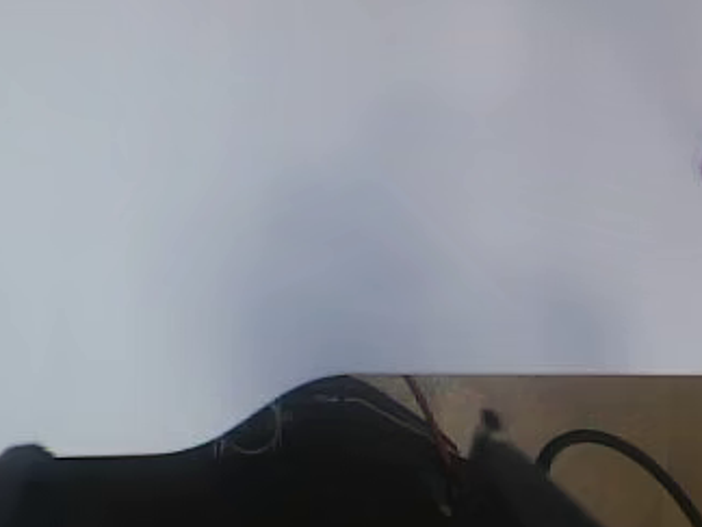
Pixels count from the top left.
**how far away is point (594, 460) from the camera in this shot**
147.4 centimetres

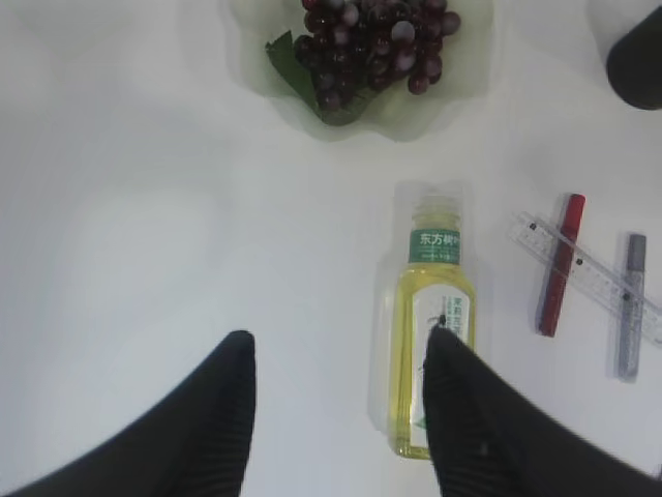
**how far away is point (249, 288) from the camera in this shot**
43.5 centimetres

